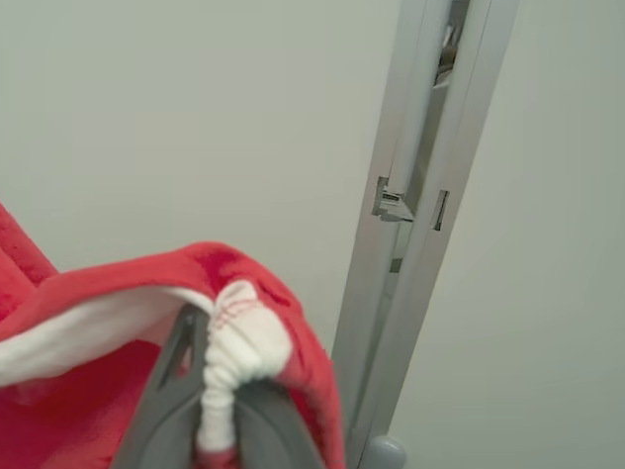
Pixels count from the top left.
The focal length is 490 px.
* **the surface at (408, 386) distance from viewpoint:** 49.8 centimeters
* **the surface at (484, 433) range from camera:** 48.3 centimeters
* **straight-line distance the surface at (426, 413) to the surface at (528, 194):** 22.1 centimeters
